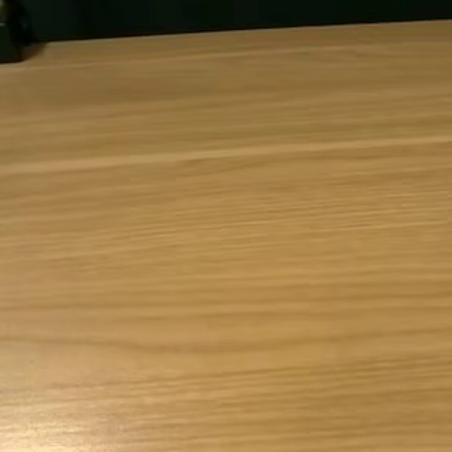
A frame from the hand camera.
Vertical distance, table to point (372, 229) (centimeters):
0.0
